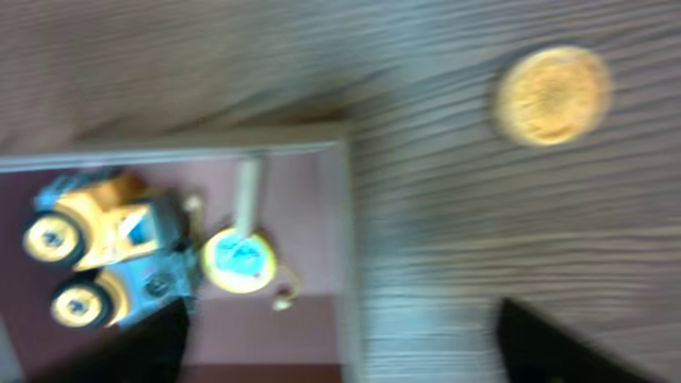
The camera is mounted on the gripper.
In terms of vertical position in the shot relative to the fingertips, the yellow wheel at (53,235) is further up.
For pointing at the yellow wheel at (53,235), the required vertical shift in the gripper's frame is down.
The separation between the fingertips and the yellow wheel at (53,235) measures 0.177 m.
